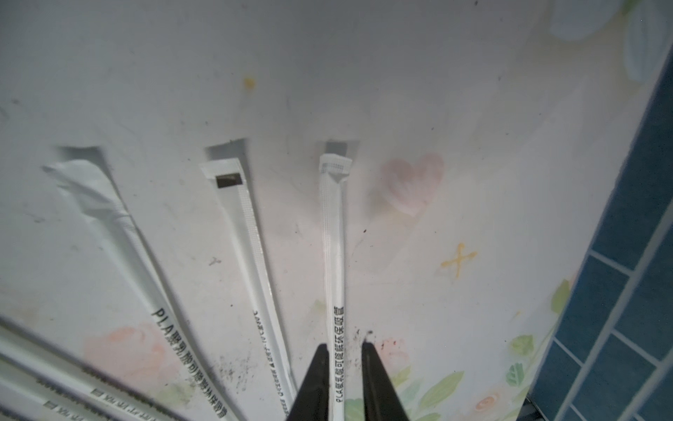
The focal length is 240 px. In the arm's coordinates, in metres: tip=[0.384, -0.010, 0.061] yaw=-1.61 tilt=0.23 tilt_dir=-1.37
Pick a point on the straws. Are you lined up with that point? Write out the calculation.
Straws: at (333, 255)
Spot straight below the gripper: (323, 278)
Error right in the picture: about 0.005 m
Error up in the picture: about 0.013 m
Picture right, in the arm's axes = (cos(yaw), sin(yaw)) = (cos(-1.61), sin(-1.61)) = (-0.039, -0.999)
Picture up, in the arm's axes = (-sin(yaw), cos(yaw)) = (0.999, -0.039)
Move = error right * picture right + error up * picture up = 0.005 * (-0.039, -0.999) + 0.013 * (0.999, -0.039) = (0.013, -0.006) m
New position = tip + move = (0.384, -0.010) + (0.013, -0.006) = (0.397, -0.016) m
Distance to move = sqrt(0.013^2 + (-0.006)^2) = 0.014 m
Lined up (within 0.02 m)? 0.014 < 0.02, so yes
